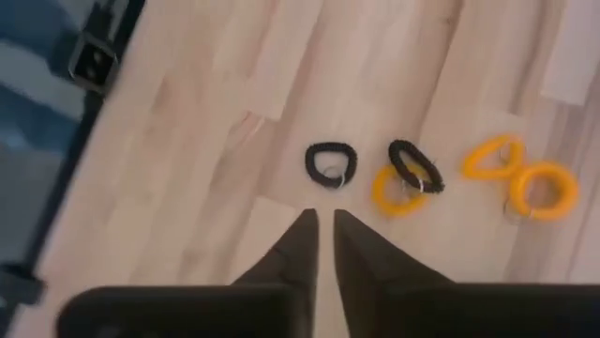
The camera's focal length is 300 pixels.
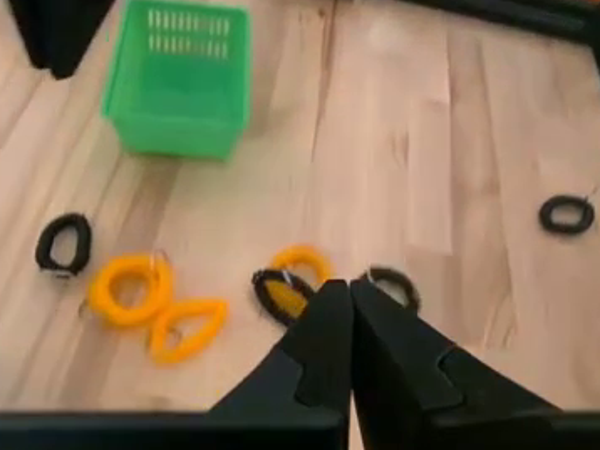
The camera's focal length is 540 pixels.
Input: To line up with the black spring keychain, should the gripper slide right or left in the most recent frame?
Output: Left.
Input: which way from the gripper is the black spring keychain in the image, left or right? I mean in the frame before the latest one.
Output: Right.
